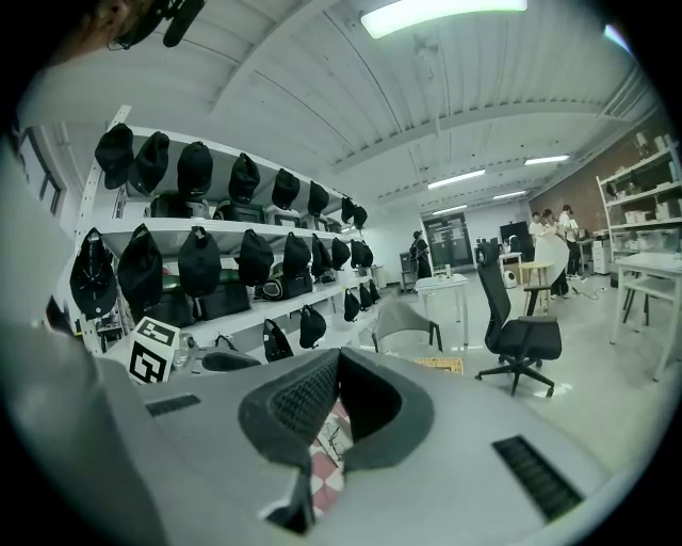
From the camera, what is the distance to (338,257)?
115.4 cm

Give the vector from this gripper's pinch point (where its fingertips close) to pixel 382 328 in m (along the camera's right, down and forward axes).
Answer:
(0.336, 0.418, 1.117)

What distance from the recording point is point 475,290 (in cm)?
307.8

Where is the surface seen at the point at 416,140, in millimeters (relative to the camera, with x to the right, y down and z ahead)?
(1011, -1750, 1694)

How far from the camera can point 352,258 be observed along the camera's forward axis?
1426mm

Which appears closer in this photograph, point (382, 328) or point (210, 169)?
point (210, 169)

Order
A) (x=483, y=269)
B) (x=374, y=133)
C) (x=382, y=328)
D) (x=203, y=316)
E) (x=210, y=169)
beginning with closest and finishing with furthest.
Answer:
(x=210, y=169) < (x=203, y=316) < (x=483, y=269) < (x=382, y=328) < (x=374, y=133)

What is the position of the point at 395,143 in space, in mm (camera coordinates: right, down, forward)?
(758, -1750, 1814)

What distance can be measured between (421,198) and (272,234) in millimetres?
4311

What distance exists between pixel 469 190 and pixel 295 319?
18.131ft

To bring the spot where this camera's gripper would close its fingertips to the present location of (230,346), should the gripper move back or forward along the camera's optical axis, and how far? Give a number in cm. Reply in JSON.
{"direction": "forward", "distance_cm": 38.8}

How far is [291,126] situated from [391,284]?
4087 mm

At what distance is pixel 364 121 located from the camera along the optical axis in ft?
5.018

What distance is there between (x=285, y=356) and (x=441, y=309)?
3.029m

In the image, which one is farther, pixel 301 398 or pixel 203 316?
pixel 203 316

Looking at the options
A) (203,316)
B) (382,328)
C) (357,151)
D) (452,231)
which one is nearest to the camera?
(203,316)

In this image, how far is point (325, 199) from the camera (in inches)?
41.98

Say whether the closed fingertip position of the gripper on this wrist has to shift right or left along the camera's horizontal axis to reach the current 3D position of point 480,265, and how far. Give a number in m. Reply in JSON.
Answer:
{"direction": "right", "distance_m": 0.953}

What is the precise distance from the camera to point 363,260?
1.485m

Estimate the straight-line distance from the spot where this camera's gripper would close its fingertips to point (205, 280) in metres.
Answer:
0.569

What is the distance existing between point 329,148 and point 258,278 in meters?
2.216

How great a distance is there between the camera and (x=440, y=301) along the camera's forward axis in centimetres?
317.8

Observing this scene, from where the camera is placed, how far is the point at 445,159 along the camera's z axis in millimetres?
2366

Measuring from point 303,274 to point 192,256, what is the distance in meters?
0.727

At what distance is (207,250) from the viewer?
0.441 meters

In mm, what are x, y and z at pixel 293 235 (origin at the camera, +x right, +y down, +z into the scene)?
(-263, -196, 862)

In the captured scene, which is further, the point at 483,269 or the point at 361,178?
the point at 361,178
